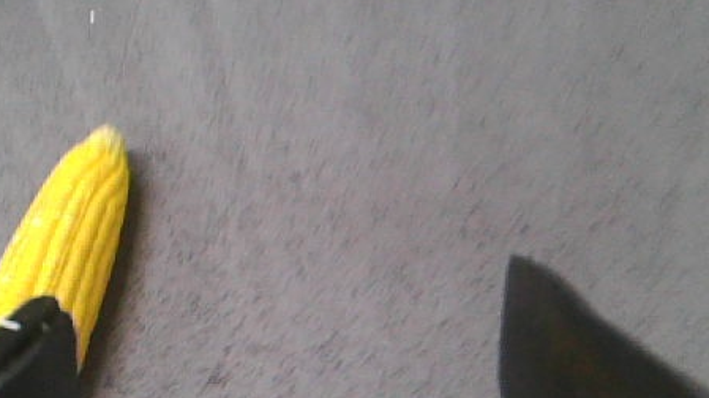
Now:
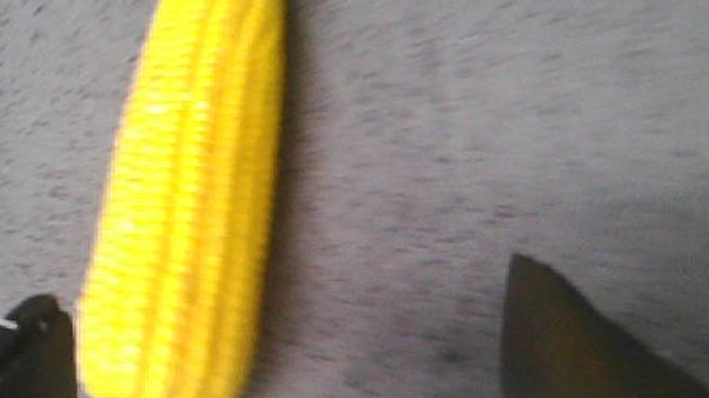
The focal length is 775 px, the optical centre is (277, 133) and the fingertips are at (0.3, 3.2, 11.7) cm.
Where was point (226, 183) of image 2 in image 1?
[76, 260]
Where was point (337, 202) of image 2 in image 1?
[151, 301]
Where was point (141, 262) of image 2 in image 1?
[12, 296]
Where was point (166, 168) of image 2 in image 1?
[38, 250]
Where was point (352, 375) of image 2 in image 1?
out of view
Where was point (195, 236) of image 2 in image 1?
[50, 283]
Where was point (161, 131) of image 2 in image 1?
[37, 233]
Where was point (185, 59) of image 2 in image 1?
[61, 199]
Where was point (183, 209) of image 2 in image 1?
[46, 269]
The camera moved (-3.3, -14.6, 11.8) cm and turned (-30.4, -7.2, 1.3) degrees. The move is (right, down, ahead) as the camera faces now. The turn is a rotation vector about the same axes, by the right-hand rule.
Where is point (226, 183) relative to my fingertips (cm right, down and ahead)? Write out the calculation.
In image 1: (76, 260)
Lens distortion: small
With the camera's turn undone = (76, 260) rotated by (30.4, 7.2, -1.3) degrees = (169, -161)
Parallax in y = -161 - 183 = -344 px
Pixels from centre = -161 - 133 = -294 px
Depth = (focal length · move down - pixels from centre · move ahead) / parallax = (775 · (-14.6) - (-294) · 11.8) / (-344) = (-11315 - (-3469.2)) / (-344) = -7845.8 / (-344) = 22.8 cm
Right of the camera = (x - centre x) · depth / focal length = (226 - 277) · 22.8 / 775 = -1.5 cm
Down from the camera = (y - centre y) · depth / focal length = (183 - 133) · 22.8 / 775 = 1.5 cm
Offset = (right, down, depth) - fingertips = (-1.5, 1.5, 22.8) - (0.3, 3.2, 11.7) = (-1.8, -1.7, 11.1) cm
Between the fingers? no
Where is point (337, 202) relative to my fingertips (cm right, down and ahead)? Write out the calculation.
In image 1: (151, 301)
Lens distortion: small
With the camera's turn undone = (151, 301) rotated by (30.4, 7.2, -1.3) degrees = (249, -120)
Parallax in y = -120 - 202 = -322 px
Pixels from centre = -120 - 133 = -253 px
Depth = (focal length · move down - pixels from centre · move ahead) / parallax = (775 · (-14.6) - (-253) · 11.8) / (-322) = (-11315 - (-2985.4)) / (-322) = -8329.6 / (-322) = 25.9 cm
Right of the camera = (x - centre x) · depth / focal length = (337 - 277) · 25.9 / 775 = 2.0 cm
Down from the camera = (y - centre y) · depth / focal length = (202 - 133) · 25.9 / 775 = 2.3 cm
Offset = (right, down, depth) - fingertips = (2.0, 2.3, 25.9) - (0.3, 3.2, 11.7) = (1.7, -0.9, 14.2) cm
Between the fingers? no
